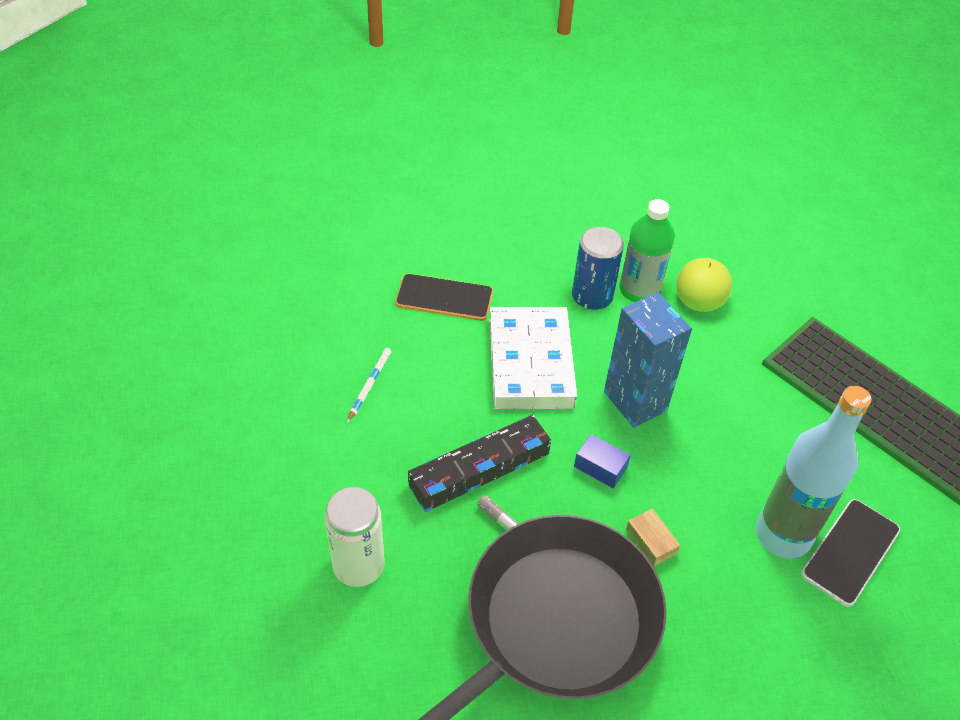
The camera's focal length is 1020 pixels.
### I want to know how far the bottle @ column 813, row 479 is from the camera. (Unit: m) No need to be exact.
1.2

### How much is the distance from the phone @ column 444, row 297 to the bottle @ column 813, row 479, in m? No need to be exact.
0.6

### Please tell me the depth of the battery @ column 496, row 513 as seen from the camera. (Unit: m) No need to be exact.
1.3

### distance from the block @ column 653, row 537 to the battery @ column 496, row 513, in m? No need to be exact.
0.2

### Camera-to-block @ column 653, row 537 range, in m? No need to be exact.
1.3

